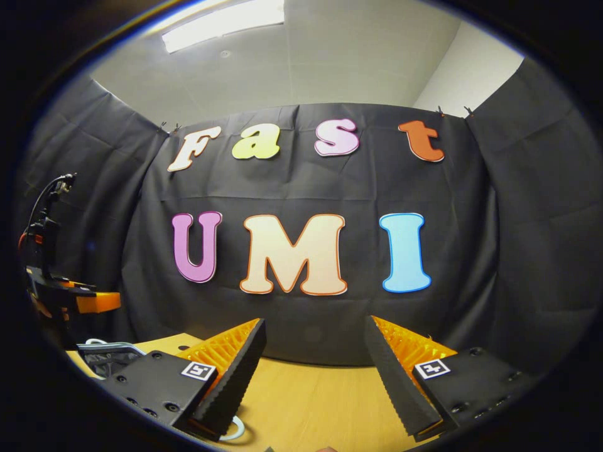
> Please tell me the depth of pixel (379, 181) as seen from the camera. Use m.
0.745m, roughly.
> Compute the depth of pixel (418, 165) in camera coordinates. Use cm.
Close to 72.0cm.
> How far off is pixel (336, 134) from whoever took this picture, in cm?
It's roughly 84.2cm from the lens.
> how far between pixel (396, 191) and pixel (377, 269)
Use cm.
About 35.3cm, straight-line.
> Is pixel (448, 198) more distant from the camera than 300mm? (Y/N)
Y
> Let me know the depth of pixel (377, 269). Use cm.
64.9cm.
